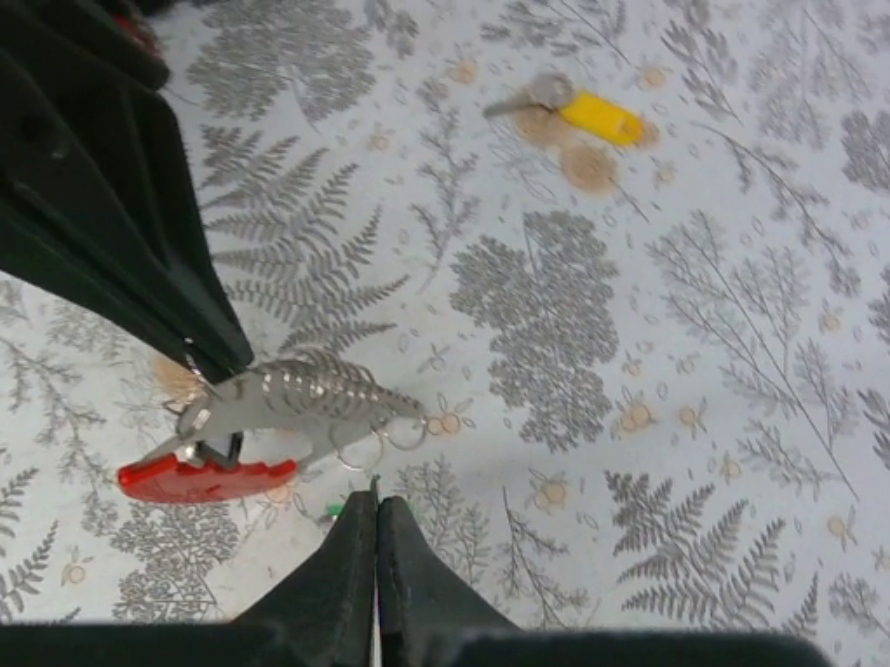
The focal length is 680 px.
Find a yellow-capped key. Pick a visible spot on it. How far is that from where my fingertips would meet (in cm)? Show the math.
Where the fingertips would meet: pixel (379, 511), depth: about 14.9 cm
Yellow-capped key: pixel (606, 121), depth: about 37.4 cm
Ahead = object depth - fingertip depth = 37.4 - 14.9 = 22.5 cm
Right of the fingertips: about 12.5 cm
Down from the fingertips: about -18.7 cm
Distance = sqrt(ahead^2 + right^2 + down^2) = sqrt(22.5^2 + 12.5^2 + (-18.7)^2) = 31.8 cm
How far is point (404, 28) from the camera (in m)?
0.391
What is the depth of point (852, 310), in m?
0.355
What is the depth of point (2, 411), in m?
0.337
